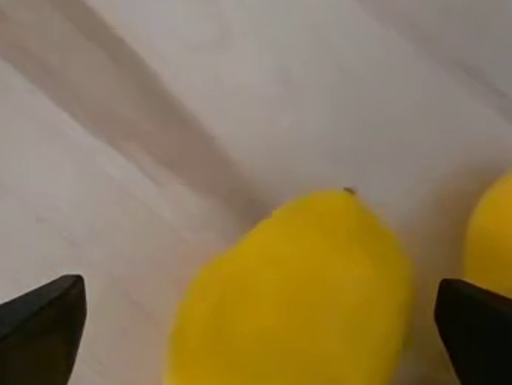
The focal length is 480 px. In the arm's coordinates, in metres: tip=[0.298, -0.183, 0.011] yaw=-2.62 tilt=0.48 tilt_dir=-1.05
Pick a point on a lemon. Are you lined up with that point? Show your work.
Lemon: pixel (287, 335)
Where the gripper would land: (272, 301)
Offset right in the picture ≈ 0.002 m
Offset up in the picture ≈ -0.006 m
Picture right, in the arm's axes = (cos(yaw), sin(yaw)) = (cos(-2.62), sin(-2.62)) = (-0.867, -0.498)
Picture up, in the arm's axes = (-sin(yaw), cos(yaw)) = (0.498, -0.867)
Move = offset right · picture right + offset up · picture up = 0.002 · (-0.867, -0.498) + (-0.006) · (0.498, -0.867) = (-0.005, 0.004) m
Target = tip + move = (0.298, -0.183) + (-0.005, 0.004) = (0.293, -0.179) m
Distance to move = √((-0.005)² + 0.004²) = 0.006 m
Lined up (within 0.02 m)? 0.006 < 0.02, so yes
